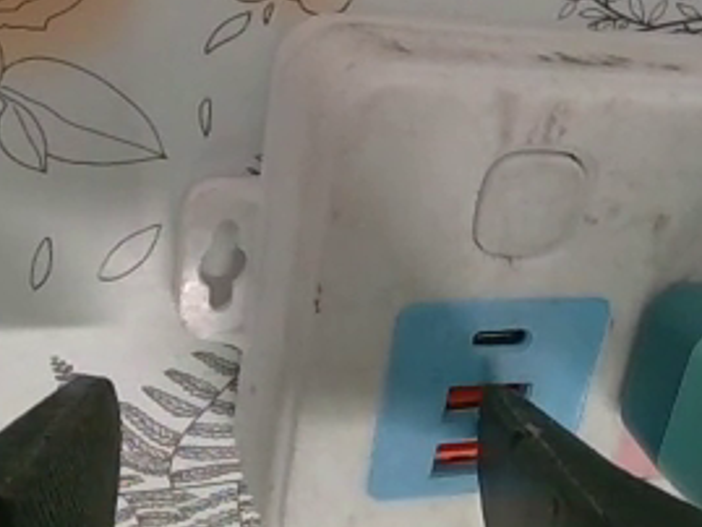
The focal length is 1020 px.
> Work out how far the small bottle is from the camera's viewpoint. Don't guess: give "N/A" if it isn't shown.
N/A
